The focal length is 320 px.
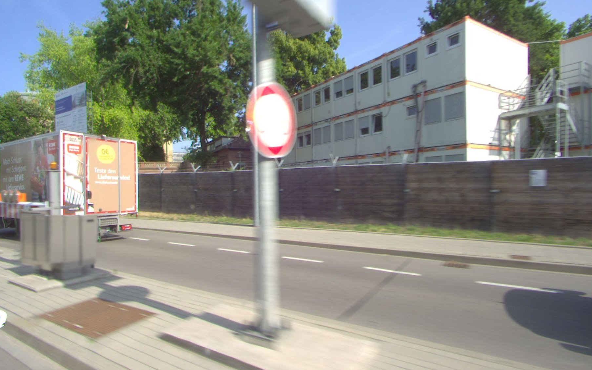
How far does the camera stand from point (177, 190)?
53.9ft

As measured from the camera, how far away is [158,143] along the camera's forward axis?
189 feet

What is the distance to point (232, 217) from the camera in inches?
575

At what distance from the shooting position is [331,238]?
933 centimetres

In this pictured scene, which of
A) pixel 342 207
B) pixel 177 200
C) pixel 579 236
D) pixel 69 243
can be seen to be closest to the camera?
pixel 69 243

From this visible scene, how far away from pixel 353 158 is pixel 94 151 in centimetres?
1572

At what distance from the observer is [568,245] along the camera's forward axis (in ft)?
24.6

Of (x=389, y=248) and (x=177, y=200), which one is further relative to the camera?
(x=177, y=200)

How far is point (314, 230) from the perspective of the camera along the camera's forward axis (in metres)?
10.6

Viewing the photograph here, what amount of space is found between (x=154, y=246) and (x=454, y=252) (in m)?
7.63

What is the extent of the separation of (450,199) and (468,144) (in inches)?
255

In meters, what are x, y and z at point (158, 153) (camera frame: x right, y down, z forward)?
(-27.02, -5.99, 63.16)

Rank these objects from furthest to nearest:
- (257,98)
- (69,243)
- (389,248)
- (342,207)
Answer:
(342,207), (389,248), (69,243), (257,98)

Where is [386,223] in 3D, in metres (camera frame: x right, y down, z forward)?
(3.06, 1.26, 10.98)

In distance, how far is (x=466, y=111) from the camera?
593 inches

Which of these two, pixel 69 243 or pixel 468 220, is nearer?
pixel 69 243

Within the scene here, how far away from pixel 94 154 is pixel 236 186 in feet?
21.0

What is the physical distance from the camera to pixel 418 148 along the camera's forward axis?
17.1 m

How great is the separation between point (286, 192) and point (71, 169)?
7244 mm

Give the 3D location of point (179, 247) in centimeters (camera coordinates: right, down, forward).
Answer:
(-313, 163, 862)

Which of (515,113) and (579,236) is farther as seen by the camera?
(515,113)

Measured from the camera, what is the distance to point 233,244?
363 inches

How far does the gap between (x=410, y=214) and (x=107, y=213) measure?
9.15 m
